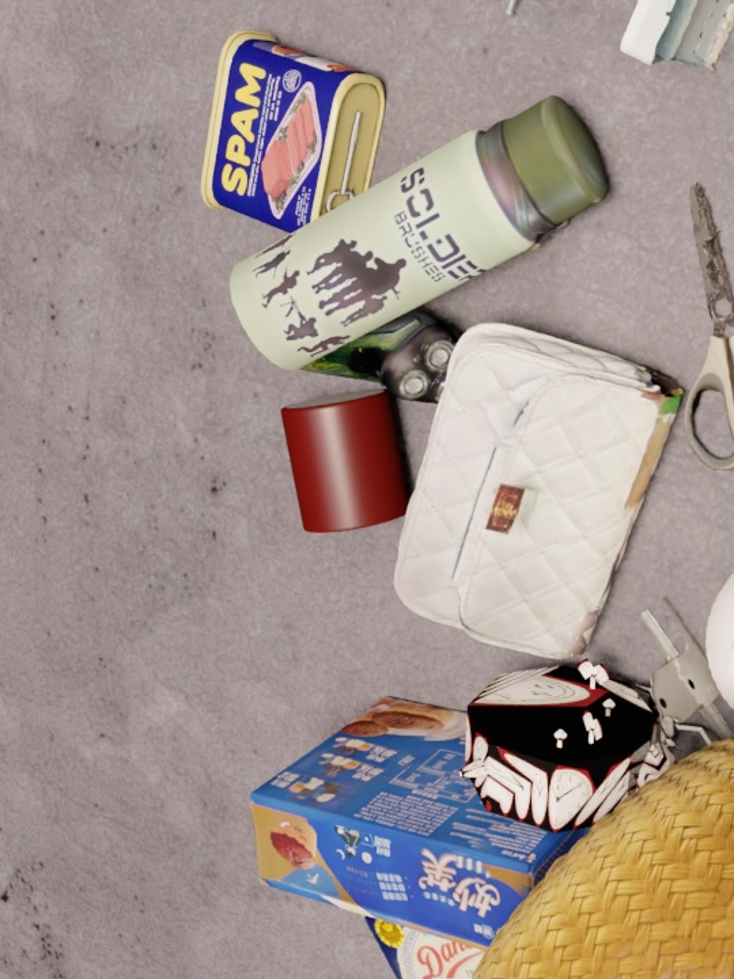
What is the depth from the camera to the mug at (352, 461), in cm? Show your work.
Opposite edges: (334, 394), (360, 528)
Real size across the line of sight ~ 9.2 cm
Size in pixels = sqrt((360 - 334)**2 + (528 - 394)**2) = 136 px
Focal length ~ 1250 px
Depth = focal length * real size / size in pixels = 1250 * 9.2 / 136 = 84.6 cm
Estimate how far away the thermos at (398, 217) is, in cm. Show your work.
Opposite edges: (241, 326), (595, 141)
Real size across the line of sight ~ 24.0 cm
Size in pixels = sqrt((595 - 241)**2 + (326 - 141)**2) = 399 px
Depth = focal length * real size / size in pixels = 1250 * 24.0 / 399 = 75.2 cm
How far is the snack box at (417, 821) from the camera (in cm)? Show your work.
Opposite edges: (295, 760), (490, 944)
Real size across the line of sight ~ 17.4 cm
Size in pixels = sqrt((490 - 295)**2 + (944 - 760)**2) = 268 px
Depth = focal length * real size / size in pixels = 1250 * 17.4 / 268 = 81.2 cm
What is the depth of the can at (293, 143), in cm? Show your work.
Opposite edges: (309, 53), (275, 228)
Real size across the line of sight ~ 11.5 cm
Size in pixels = sqrt((309 - 275)**2 + (228 - 53)**2) = 178 px
Depth = focal length * real size / size in pixels = 1250 * 11.5 / 178 = 80.8 cm
